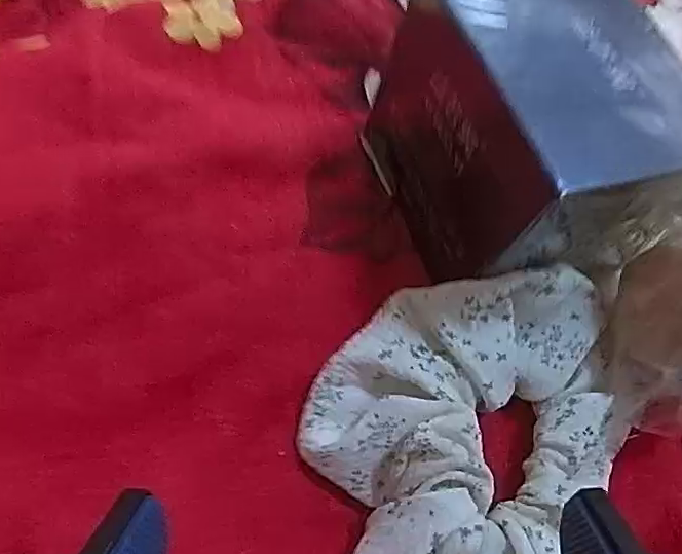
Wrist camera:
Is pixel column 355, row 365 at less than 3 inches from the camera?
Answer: No.
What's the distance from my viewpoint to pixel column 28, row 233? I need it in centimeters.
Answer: ~15.3 centimeters.
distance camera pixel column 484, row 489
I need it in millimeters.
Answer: ~145 millimeters.
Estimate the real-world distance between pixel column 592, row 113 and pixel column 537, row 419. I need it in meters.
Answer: ~0.085 meters.
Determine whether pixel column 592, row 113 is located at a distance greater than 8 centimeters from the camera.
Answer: Yes.
